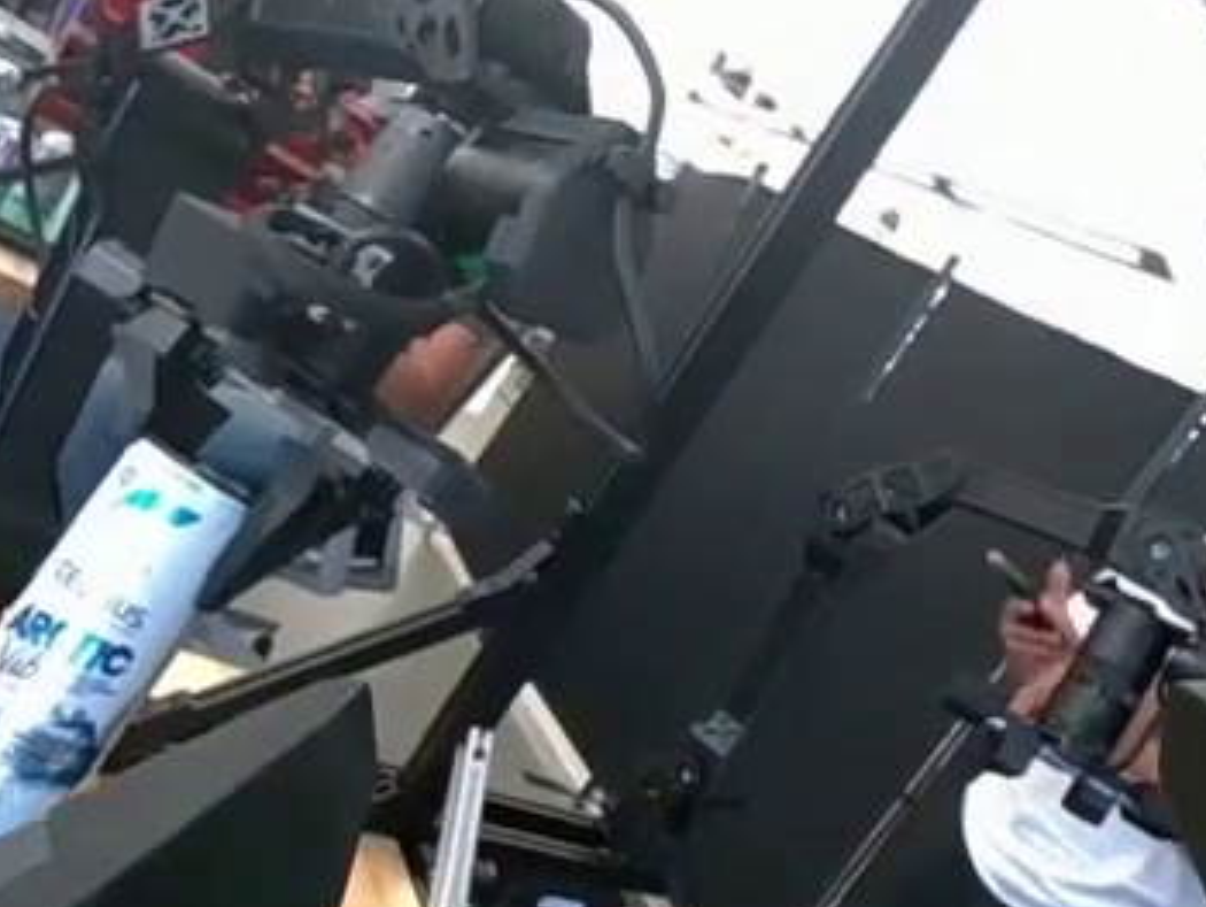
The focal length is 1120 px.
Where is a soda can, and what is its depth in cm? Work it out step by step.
Pixel: (67, 667)
Edges: (7, 609), (139, 703)
Size in pixels = √((139 - 7)² + (703 - 609)²) = 162 px
Actual size ≈ 5.8 cm
Distance from the camera = focal length × actual size / size in pixels = 1120 × 5.8 / 162 = 40.1 cm
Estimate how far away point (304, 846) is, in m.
0.09
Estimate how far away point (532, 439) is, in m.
3.56
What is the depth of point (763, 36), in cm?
422.6
